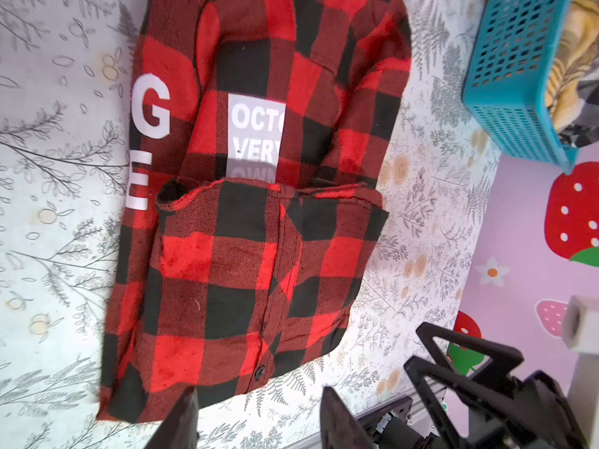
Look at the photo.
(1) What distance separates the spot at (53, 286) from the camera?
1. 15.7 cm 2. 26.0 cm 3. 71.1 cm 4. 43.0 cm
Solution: 1.
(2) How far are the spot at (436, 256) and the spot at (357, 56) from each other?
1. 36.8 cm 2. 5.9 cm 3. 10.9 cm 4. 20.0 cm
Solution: 1.
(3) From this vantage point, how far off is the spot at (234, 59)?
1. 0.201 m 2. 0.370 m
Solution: 1.
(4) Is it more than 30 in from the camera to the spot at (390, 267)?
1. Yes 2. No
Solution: 2.
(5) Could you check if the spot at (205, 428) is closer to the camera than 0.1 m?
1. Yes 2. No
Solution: 2.
